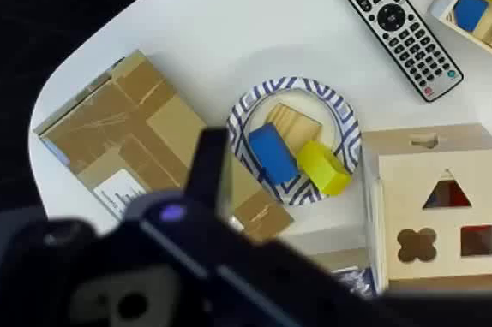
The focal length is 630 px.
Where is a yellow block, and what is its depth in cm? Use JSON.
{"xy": [323, 169], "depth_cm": 70.8}
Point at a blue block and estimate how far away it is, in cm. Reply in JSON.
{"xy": [266, 143], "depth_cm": 70.0}
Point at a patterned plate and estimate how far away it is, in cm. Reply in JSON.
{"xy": [297, 194], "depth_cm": 74.5}
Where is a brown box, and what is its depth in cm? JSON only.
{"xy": [122, 134], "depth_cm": 66.9}
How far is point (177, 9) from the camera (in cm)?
69.8
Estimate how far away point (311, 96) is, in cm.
71.2
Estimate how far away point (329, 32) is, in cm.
70.0
